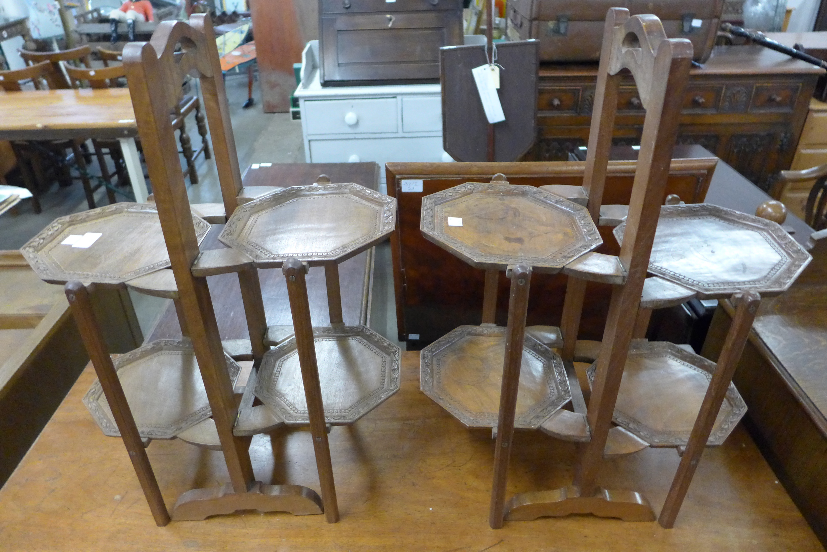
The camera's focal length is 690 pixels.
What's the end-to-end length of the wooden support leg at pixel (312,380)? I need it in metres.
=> 0.45 metres
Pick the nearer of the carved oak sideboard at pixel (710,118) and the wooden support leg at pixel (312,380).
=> the wooden support leg
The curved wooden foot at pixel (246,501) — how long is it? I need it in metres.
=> 0.28 metres
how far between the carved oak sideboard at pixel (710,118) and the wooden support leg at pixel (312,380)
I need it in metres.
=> 2.14 metres
